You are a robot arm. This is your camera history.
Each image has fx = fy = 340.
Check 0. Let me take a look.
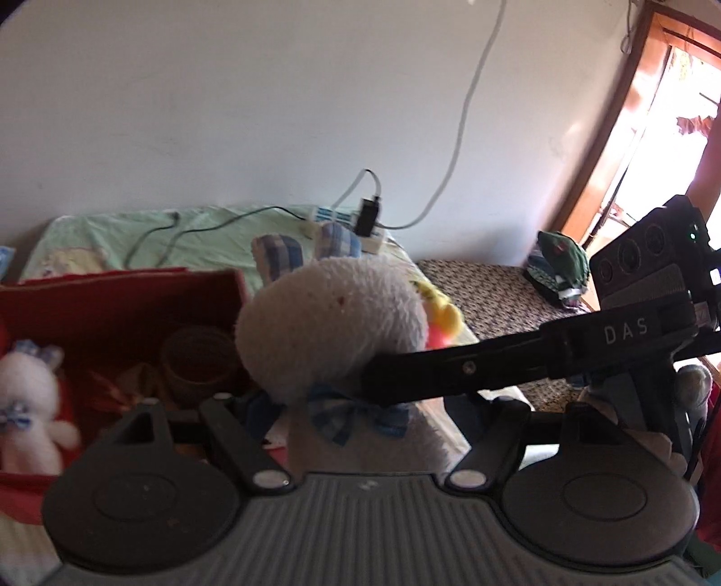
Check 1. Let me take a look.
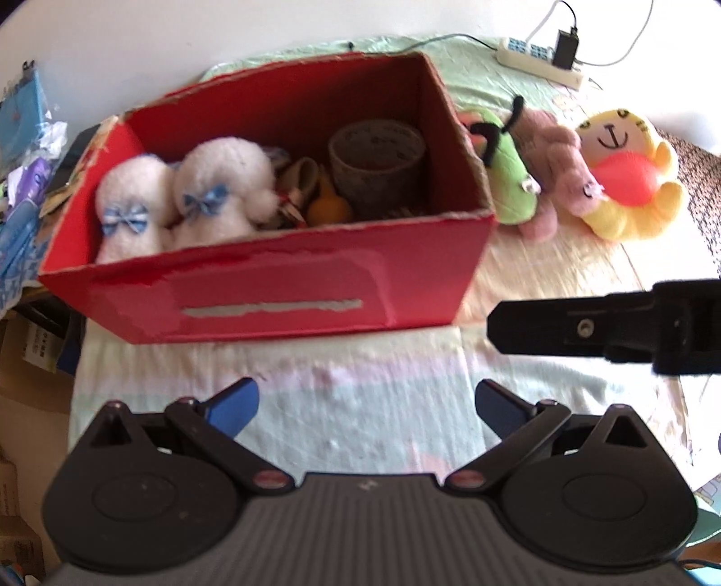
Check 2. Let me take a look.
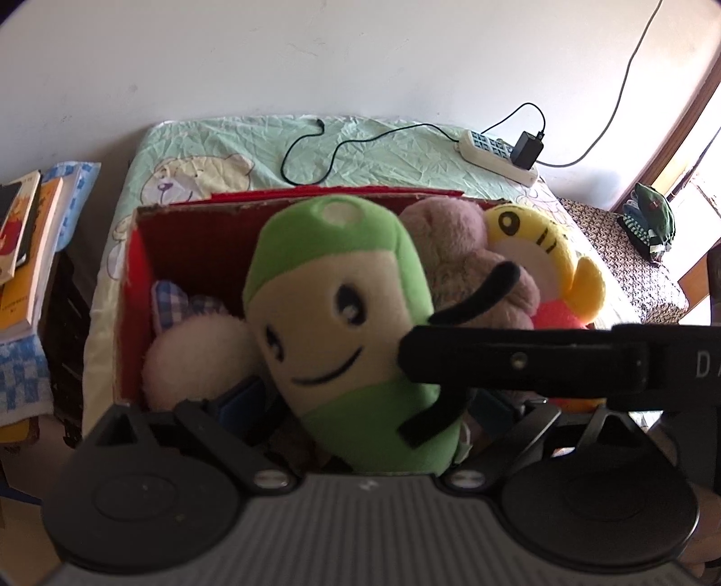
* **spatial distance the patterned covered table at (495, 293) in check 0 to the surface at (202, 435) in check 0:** 1.080 metres
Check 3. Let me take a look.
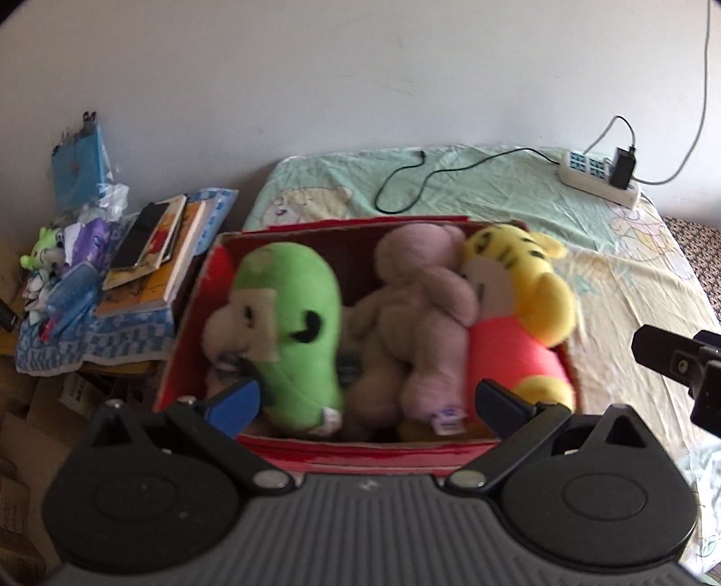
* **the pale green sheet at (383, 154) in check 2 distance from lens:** 0.507 metres
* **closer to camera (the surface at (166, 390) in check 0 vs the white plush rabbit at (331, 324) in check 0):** The white plush rabbit at (331, 324) in check 0
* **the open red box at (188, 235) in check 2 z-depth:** 0.183 metres
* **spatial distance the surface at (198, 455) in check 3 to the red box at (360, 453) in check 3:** 0.126 metres
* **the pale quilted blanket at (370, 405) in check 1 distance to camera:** 0.230 metres
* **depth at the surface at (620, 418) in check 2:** 0.070 metres
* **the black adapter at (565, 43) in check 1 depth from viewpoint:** 0.352 metres
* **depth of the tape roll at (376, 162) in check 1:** 0.322 metres
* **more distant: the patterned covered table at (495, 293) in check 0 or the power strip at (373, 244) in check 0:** The patterned covered table
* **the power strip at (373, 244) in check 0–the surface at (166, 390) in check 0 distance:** 0.487 metres
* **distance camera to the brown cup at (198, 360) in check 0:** 0.348 metres
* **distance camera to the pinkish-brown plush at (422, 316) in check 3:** 0.218 metres
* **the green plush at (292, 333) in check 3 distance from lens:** 0.194 metres
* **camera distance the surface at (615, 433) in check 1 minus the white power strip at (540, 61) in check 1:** -0.333 metres
